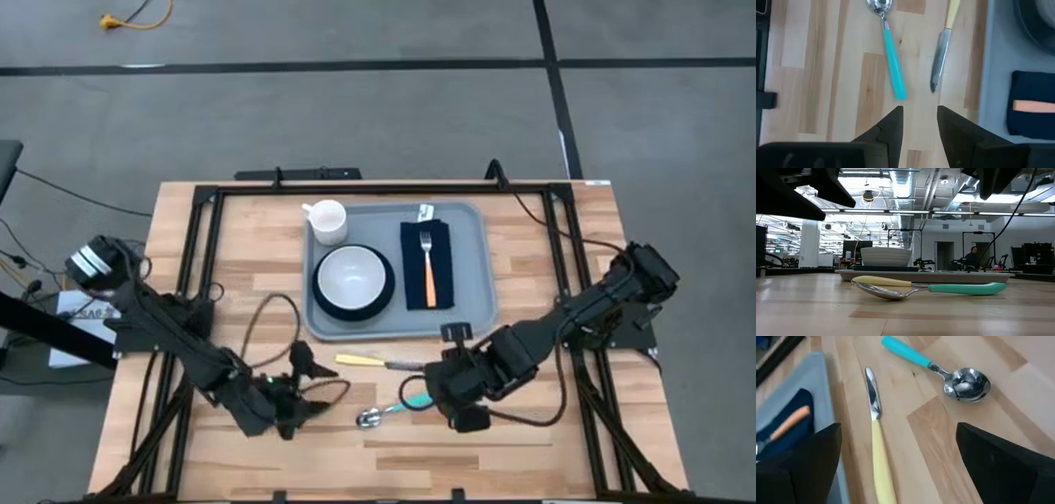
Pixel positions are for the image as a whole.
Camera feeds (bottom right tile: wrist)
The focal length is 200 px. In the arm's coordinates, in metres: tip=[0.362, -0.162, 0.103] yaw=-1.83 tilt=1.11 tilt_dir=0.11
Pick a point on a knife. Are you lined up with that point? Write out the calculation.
Knife: at (876, 432)
Going straight down, the gripper lands at: (963, 475)
Gap right in the picture ≈ -0.092 m
Gap up in the picture ≈ 0.066 m
Picture right, in the arm's axes = (cos(yaw), sin(yaw)) = (cos(-1.83), sin(-1.83)) = (-0.256, -0.967)
Picture up, in the arm's axes = (-sin(yaw), cos(yaw)) = (0.967, -0.256)
Move = gap right * picture right + gap up * picture up = -0.092 * (-0.256, -0.967) + 0.066 * (0.967, -0.256) = (0.087, 0.072) m
Target = tip + move = (0.362, -0.162) + (0.087, 0.072) = (0.449, -0.090) m
Distance to move = sqrt(0.087^2 + 0.072^2) = 0.113 m
Lined up (within 0.02 m)? 0.113 >= 0.02, so no
